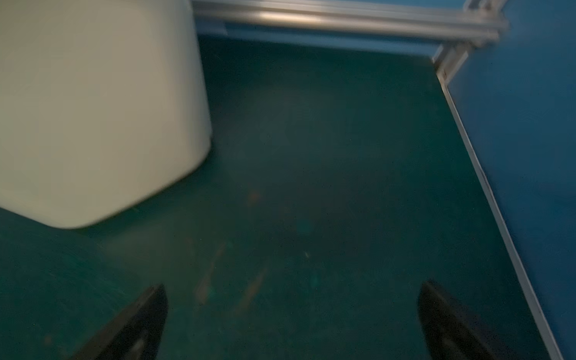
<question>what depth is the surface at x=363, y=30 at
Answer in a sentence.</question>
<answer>The surface at x=363, y=30 appears at a camera distance of 378 mm.</answer>
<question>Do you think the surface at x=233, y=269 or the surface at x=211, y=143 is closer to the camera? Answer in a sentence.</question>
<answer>Looking at the surface at x=233, y=269 and the surface at x=211, y=143, what sits nearer the lens is the surface at x=233, y=269.</answer>
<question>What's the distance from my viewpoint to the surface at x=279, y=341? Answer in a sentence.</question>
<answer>The depth of the surface at x=279, y=341 is 256 mm.</answer>
